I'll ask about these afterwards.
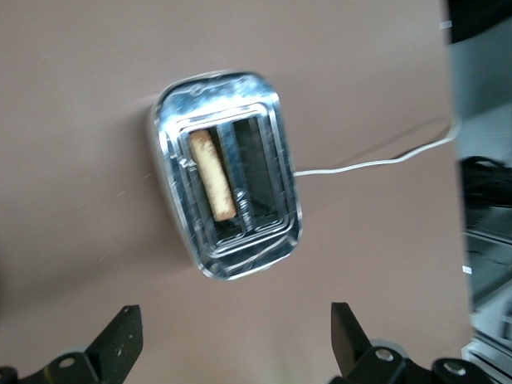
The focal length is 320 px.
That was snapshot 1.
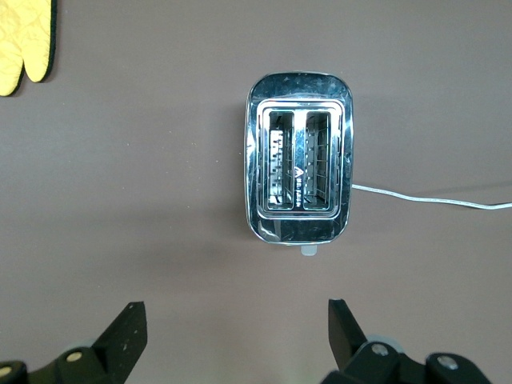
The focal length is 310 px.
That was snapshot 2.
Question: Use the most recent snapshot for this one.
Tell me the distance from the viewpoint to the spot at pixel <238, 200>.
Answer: 62.8 cm

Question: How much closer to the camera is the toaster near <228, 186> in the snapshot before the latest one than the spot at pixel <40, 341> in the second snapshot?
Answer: 27.6 cm

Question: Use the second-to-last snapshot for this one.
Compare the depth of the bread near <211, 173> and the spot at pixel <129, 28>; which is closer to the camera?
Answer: the bread near <211, 173>

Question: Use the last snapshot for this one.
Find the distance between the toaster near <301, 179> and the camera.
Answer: 44.5 cm

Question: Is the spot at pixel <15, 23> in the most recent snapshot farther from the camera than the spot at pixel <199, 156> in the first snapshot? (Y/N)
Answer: Y

